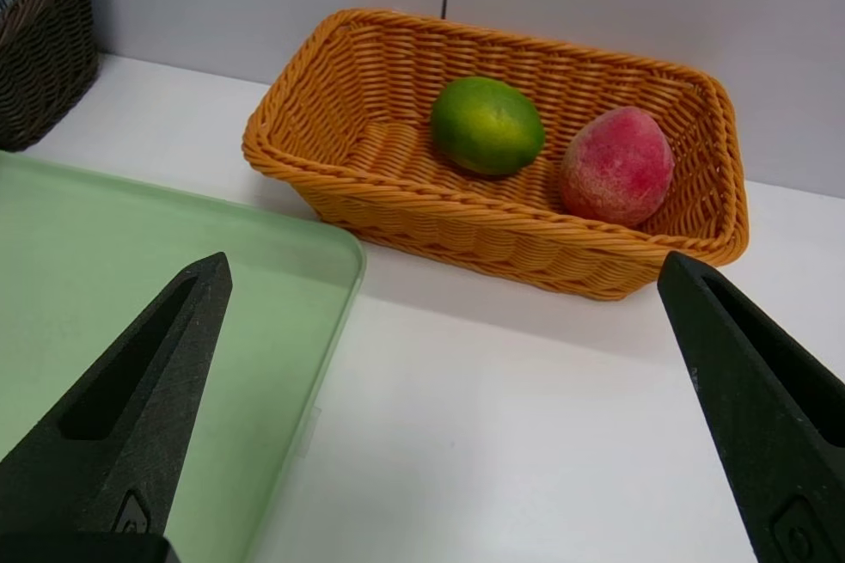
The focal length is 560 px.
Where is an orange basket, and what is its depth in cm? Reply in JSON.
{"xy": [334, 138], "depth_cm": 42.3}
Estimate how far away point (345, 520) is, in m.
0.28
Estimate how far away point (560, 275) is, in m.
0.35
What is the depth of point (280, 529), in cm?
28.0
